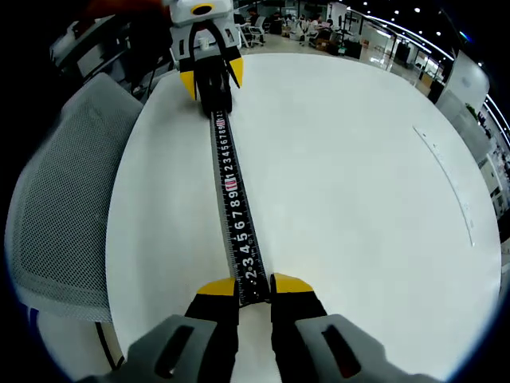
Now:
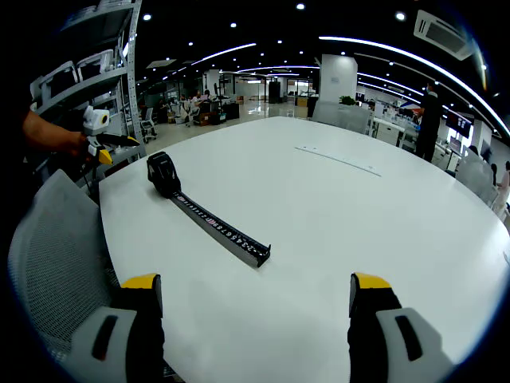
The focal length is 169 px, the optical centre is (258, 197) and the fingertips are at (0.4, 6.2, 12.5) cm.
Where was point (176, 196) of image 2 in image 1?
[217, 118]
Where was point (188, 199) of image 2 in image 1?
[228, 128]
